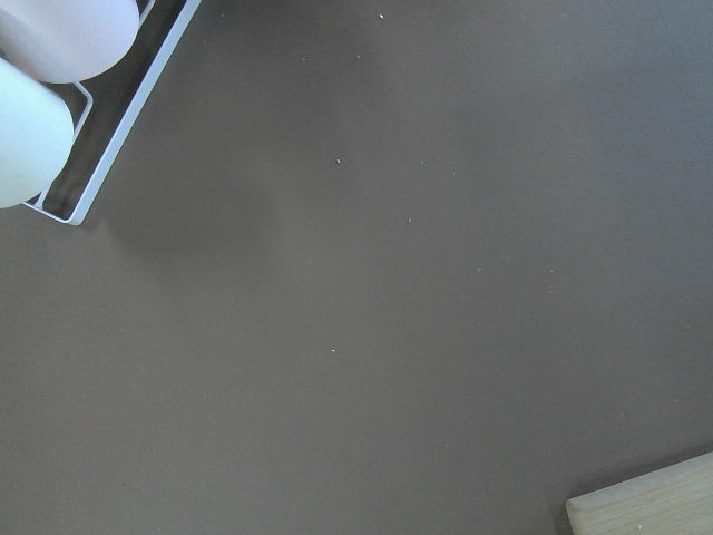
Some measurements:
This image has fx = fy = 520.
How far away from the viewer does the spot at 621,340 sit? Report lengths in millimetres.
365mm

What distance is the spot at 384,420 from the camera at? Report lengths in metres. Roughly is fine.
0.36m

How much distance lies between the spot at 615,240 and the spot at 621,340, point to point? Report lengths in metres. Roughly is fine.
0.07m

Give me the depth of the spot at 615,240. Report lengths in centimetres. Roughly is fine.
37cm

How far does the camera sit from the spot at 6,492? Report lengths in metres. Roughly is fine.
0.35m

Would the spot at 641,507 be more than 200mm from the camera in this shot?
yes

